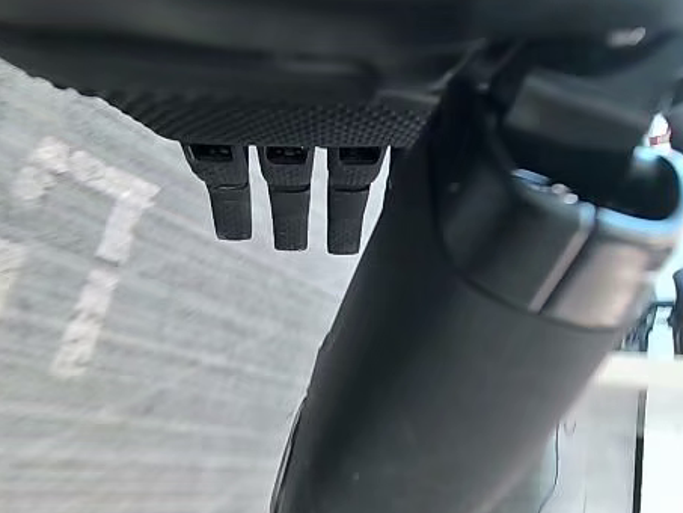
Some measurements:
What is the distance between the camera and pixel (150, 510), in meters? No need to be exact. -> It's about 0.65 meters away.
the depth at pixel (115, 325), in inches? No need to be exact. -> About 25 inches from the camera.
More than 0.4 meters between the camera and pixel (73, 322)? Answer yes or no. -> Yes
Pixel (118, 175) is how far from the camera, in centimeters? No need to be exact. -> It's about 64 centimeters away.
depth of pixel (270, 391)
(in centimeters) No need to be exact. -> Roughly 84 centimeters.
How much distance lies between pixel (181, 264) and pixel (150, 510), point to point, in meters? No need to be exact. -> My estimate is 0.38 meters.
